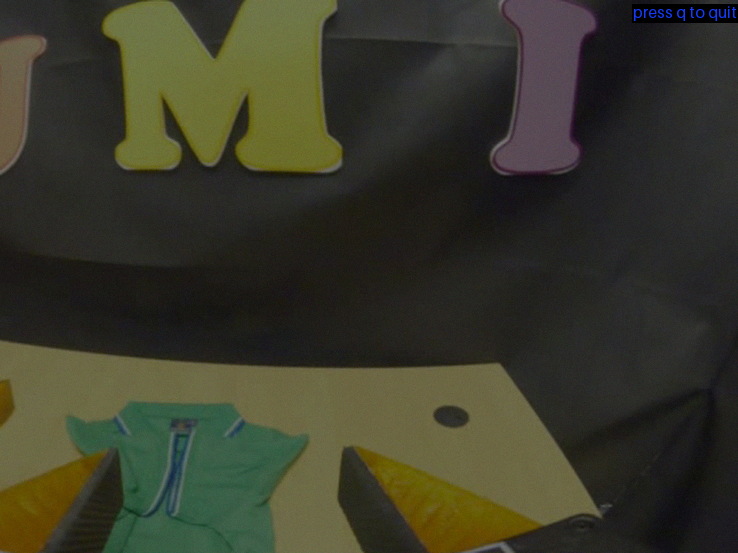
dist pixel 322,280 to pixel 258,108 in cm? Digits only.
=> 30.4
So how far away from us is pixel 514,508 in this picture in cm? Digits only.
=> 46.1
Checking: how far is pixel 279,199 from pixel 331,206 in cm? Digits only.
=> 7.5
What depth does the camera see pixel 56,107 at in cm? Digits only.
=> 53.2
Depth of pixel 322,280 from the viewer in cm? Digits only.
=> 68.7
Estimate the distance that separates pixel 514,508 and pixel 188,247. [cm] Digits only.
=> 62.6
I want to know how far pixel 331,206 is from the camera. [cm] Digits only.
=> 62.9
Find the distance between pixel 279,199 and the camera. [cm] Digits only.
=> 61.9
